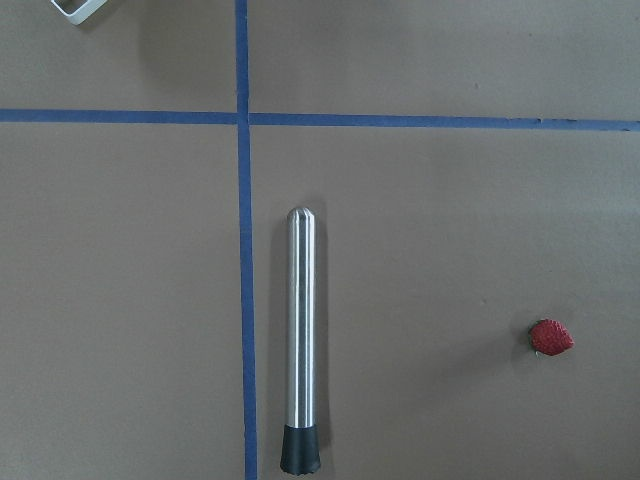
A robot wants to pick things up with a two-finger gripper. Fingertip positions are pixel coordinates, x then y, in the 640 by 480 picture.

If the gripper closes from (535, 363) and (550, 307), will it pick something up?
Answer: Yes

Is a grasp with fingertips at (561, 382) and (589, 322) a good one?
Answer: No

